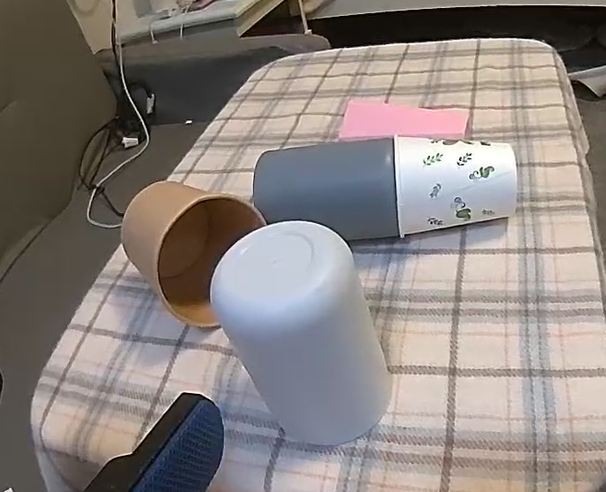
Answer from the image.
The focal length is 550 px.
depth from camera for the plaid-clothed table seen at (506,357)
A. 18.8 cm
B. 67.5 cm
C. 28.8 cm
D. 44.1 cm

C. 28.8 cm

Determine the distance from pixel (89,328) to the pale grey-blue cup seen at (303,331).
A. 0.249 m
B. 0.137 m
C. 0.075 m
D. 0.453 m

A. 0.249 m

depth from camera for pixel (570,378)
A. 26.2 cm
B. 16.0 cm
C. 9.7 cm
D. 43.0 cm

A. 26.2 cm

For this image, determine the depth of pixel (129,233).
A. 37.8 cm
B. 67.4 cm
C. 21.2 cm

A. 37.8 cm

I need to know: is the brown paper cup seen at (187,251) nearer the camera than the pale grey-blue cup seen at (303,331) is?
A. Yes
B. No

B. No

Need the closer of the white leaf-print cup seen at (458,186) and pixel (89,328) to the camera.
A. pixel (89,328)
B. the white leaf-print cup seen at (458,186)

B. the white leaf-print cup seen at (458,186)

